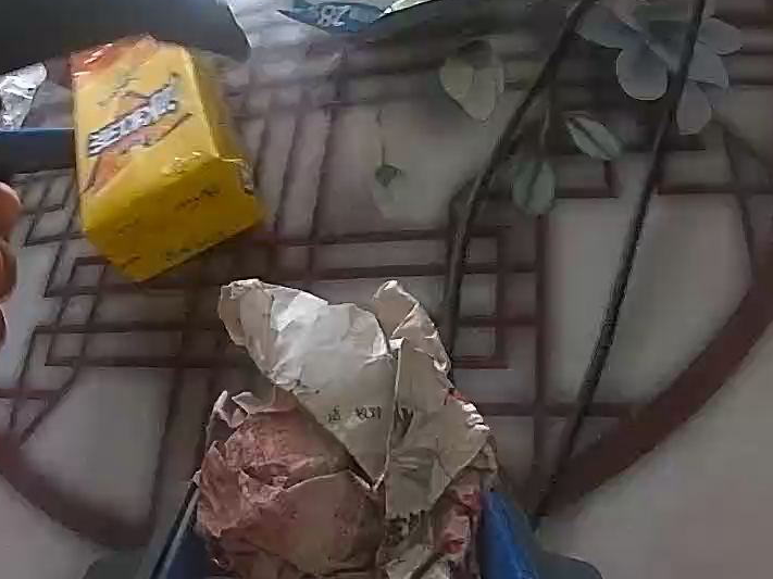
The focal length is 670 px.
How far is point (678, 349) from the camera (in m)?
0.177
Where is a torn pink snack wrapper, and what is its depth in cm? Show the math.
Location: (368, 412)
Opposite edges: (210, 437), (496, 462)
Size in the image = √((496 - 210)² + (462 - 437)²) = 287 px
Actual size ≈ 5.1 cm
Depth = focal length · actual size / size in the image = 670 · 5.1 / 287 = 11.9 cm
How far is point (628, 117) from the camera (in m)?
0.213
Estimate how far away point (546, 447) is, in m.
0.179
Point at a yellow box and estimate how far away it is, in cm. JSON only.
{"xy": [162, 166], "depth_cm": 21.4}
